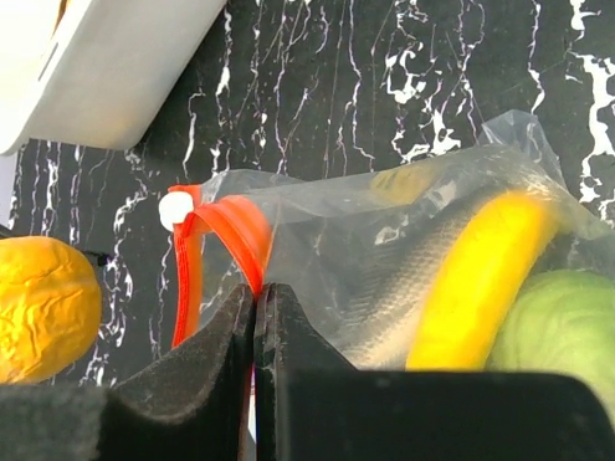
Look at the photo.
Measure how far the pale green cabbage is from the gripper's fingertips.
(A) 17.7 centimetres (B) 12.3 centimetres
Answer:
A
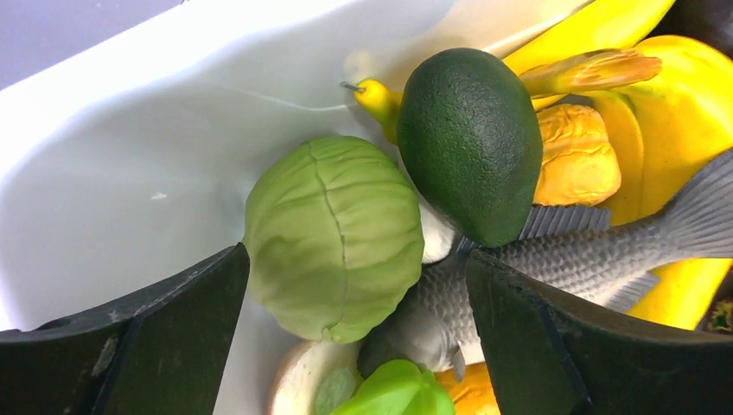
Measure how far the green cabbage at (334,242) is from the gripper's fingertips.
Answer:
1.2 centimetres
